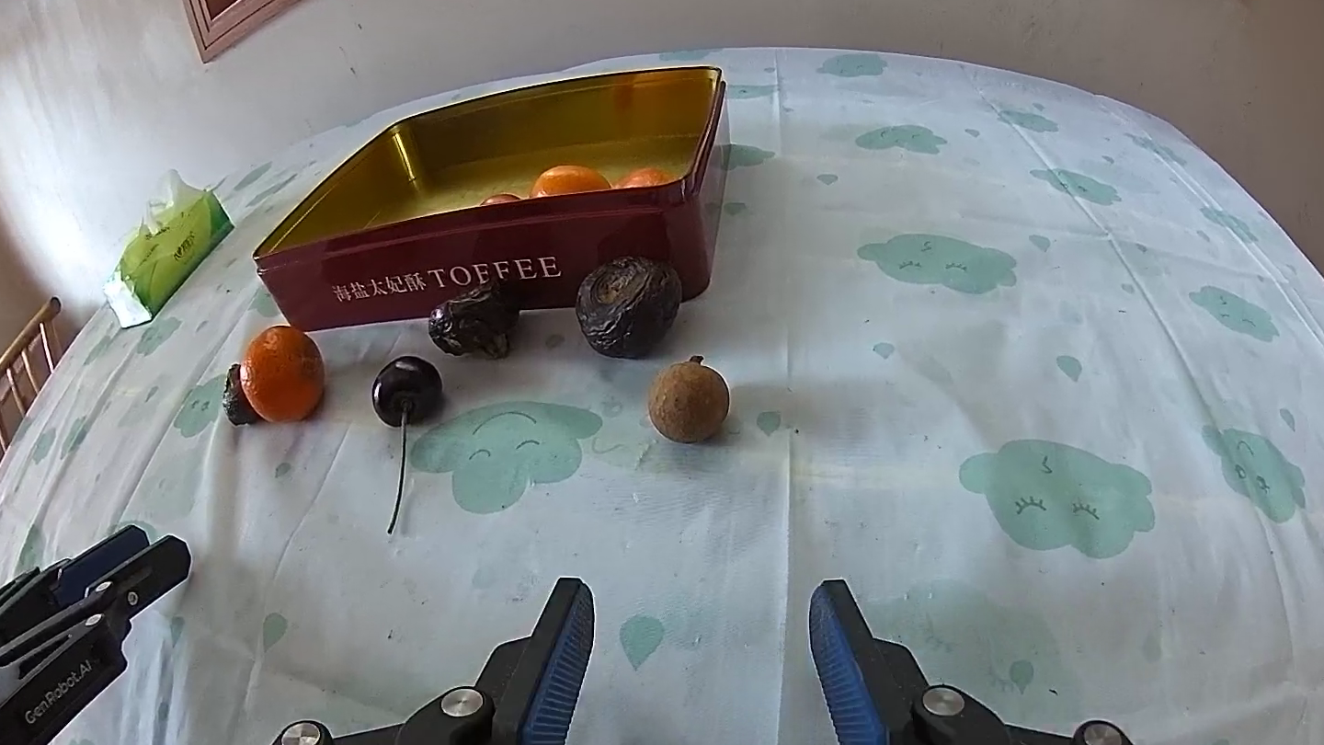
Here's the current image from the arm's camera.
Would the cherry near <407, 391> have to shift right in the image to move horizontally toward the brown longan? yes
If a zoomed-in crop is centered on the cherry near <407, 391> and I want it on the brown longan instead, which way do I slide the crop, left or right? right
